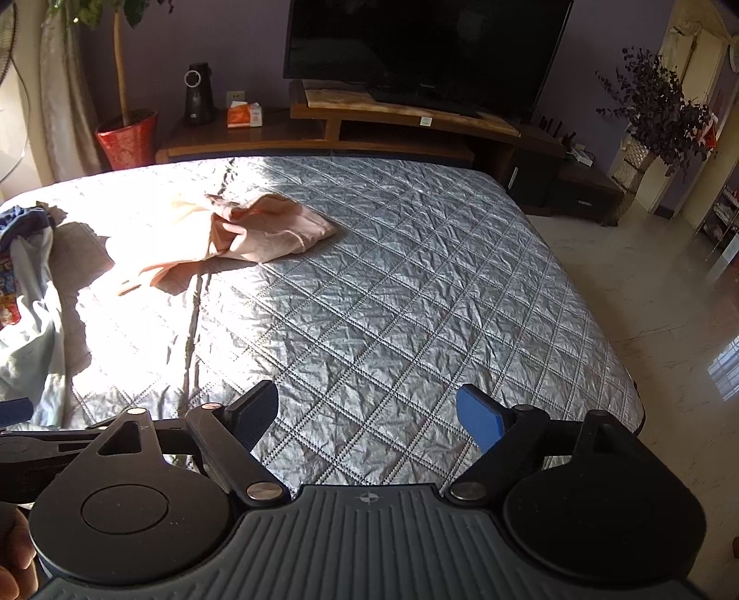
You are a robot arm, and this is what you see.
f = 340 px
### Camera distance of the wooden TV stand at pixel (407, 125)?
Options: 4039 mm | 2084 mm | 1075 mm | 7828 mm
1075 mm

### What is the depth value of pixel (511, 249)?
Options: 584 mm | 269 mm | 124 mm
584 mm

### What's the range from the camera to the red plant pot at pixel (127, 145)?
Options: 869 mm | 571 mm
869 mm

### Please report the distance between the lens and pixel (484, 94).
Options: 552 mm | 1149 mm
1149 mm

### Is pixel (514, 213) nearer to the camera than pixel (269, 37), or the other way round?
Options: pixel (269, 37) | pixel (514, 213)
pixel (514, 213)

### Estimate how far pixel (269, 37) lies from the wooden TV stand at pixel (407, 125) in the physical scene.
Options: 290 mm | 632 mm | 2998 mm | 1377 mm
632 mm

